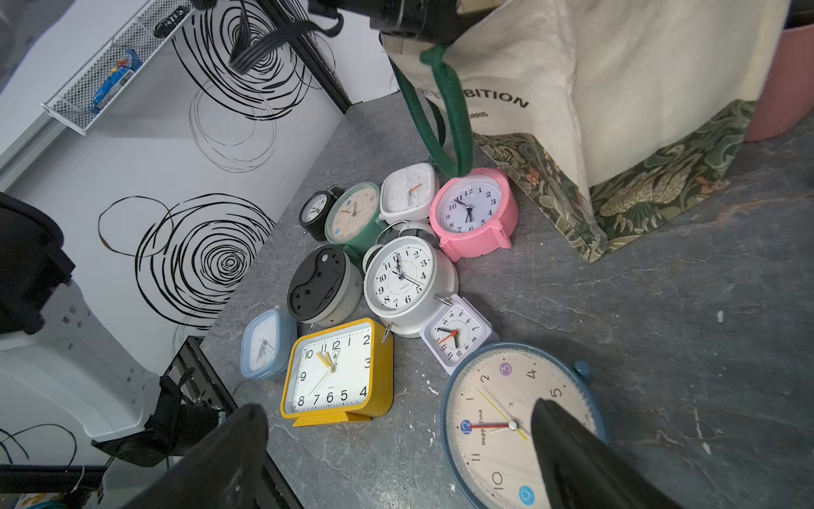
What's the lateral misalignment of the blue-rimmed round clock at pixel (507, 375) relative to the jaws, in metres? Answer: Should be 0.093 metres to the right.
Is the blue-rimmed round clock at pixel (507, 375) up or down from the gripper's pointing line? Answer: For pointing at the blue-rimmed round clock at pixel (507, 375), the required vertical shift in the gripper's frame is down.
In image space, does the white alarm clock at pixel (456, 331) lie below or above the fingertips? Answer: In the photo, the white alarm clock at pixel (456, 331) is above the fingertips.
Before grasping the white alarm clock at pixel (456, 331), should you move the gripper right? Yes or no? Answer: yes
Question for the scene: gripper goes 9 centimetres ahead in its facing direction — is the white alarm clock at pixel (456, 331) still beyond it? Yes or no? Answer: yes
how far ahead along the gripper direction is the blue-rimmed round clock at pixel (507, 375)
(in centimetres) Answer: The blue-rimmed round clock at pixel (507, 375) is 11.6 centimetres ahead.
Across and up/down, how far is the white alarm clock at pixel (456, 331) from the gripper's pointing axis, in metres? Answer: The sideways and vertical offset from the gripper's axis to the white alarm clock at pixel (456, 331) is 0.058 metres to the right and 0.112 metres down.
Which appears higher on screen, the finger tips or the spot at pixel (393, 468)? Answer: In the image, the finger tips appear higher than the spot at pixel (393, 468).
